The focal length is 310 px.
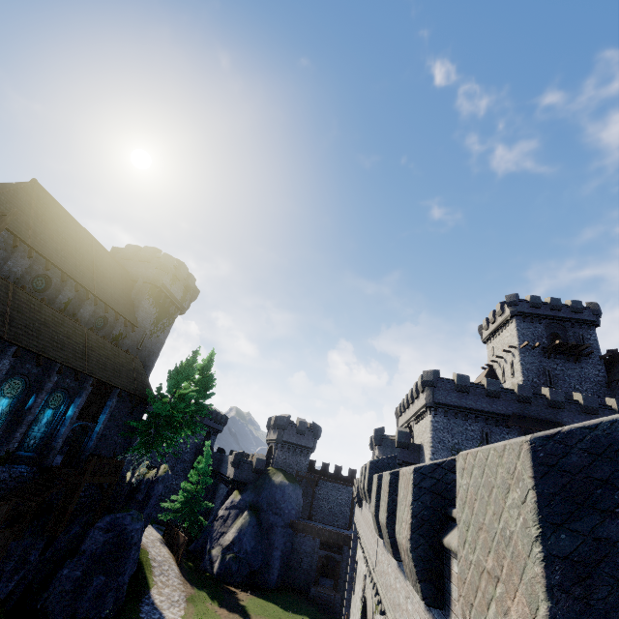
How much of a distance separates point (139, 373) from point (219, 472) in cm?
2897

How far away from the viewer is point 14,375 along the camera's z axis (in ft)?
56.9

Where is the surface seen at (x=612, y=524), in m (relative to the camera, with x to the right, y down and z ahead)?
(1.62, 1.15, 1.66)

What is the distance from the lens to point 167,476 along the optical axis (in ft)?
95.4

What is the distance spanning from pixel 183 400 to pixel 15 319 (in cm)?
1360

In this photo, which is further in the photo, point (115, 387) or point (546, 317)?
point (546, 317)

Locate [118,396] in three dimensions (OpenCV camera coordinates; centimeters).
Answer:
(-1509, 684, 2445)

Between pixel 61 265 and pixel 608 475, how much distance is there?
28.0 meters

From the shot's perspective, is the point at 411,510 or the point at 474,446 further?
the point at 474,446

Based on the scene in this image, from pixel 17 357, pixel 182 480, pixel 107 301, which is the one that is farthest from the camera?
pixel 182 480

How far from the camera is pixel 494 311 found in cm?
4828

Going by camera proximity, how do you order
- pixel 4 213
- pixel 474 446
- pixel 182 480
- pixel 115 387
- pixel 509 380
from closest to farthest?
pixel 4 213, pixel 115 387, pixel 474 446, pixel 509 380, pixel 182 480

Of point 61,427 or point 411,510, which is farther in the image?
point 61,427

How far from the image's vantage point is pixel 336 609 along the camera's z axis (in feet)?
98.3

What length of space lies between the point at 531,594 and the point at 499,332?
53315mm

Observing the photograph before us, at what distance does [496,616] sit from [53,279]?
91.4ft

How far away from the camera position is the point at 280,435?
141 ft

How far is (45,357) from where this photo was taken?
18375 mm

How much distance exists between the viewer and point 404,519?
17.7ft

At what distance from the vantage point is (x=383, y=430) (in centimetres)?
3806

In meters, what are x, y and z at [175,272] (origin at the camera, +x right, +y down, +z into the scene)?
(-14.80, -4.11, 34.19)

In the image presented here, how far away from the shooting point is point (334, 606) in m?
30.0

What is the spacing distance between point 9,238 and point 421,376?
123 feet
